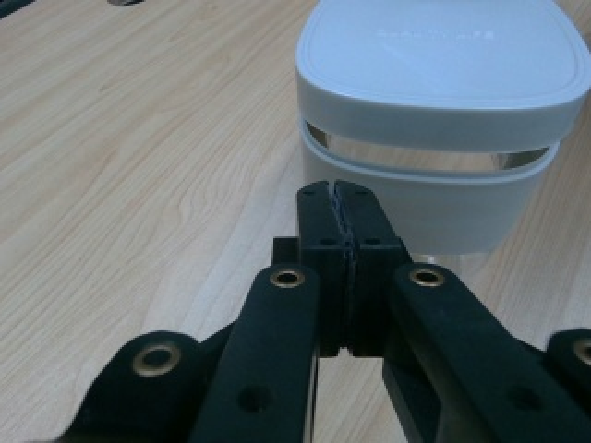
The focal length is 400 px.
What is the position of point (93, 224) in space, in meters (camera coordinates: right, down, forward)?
(-0.116, 0.002, 0.231)

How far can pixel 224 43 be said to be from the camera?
13.02 inches

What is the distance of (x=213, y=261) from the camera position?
0.691 ft

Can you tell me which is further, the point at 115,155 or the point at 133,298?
the point at 115,155

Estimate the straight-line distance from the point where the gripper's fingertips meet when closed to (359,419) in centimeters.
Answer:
8.8

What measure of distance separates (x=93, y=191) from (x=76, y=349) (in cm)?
10.0

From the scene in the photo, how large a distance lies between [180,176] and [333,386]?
15.3cm

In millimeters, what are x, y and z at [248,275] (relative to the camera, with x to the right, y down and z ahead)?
(-24, 28, 204)

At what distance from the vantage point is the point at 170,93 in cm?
29.6

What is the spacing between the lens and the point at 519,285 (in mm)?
189

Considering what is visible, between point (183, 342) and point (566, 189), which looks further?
point (566, 189)

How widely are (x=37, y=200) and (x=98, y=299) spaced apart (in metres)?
0.09

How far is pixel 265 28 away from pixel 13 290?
0.878 ft

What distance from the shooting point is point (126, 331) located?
192 mm

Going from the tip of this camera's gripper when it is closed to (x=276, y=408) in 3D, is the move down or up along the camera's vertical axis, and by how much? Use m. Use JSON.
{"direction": "down", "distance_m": 0.017}

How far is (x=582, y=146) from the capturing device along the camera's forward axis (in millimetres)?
235

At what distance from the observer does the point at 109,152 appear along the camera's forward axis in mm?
264

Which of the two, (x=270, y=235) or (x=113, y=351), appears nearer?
(x=113, y=351)

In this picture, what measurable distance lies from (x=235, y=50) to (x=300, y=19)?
2.68 inches

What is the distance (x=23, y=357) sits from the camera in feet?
0.62

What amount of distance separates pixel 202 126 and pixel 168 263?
0.10 meters

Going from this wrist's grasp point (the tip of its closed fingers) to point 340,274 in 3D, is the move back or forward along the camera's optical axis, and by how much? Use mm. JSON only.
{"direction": "back", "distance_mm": 26}

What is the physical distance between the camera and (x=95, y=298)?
0.667 feet

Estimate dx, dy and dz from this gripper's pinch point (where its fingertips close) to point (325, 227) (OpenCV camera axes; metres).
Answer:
(-0.005, -0.005, -0.020)

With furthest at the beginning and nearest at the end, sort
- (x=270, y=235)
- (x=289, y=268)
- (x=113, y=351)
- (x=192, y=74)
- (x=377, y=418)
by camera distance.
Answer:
(x=192, y=74), (x=270, y=235), (x=113, y=351), (x=377, y=418), (x=289, y=268)

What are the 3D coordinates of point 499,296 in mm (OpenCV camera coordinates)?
(96, 35, 187)

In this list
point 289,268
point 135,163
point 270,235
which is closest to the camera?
point 289,268
